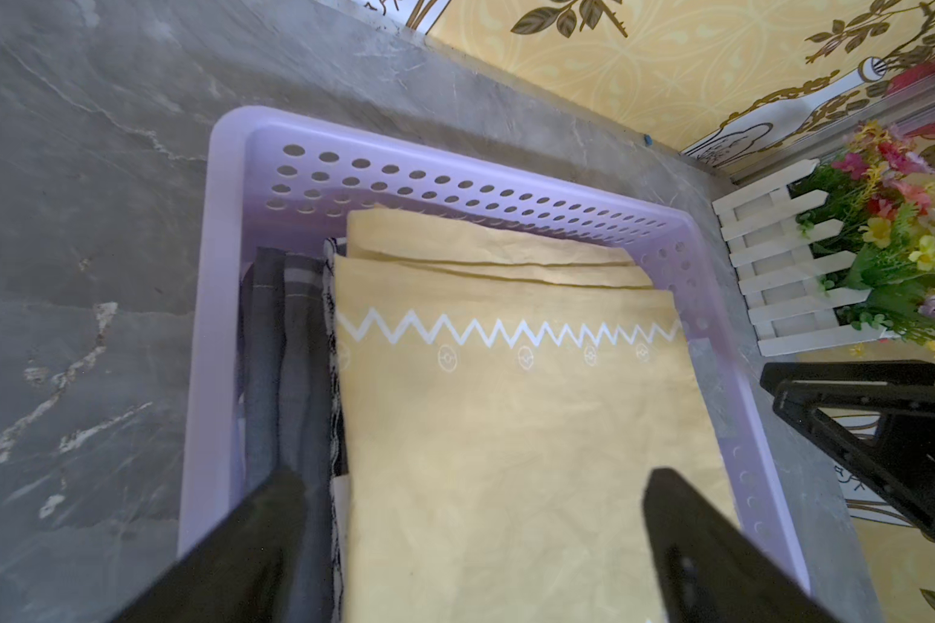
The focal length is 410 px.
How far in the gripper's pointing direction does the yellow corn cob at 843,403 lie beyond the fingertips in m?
I can't tell, because I don't see any yellow corn cob.
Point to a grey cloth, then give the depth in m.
286,348, 0.186 m
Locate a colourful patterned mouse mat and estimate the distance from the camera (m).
I can't tell, because I don't see any colourful patterned mouse mat.
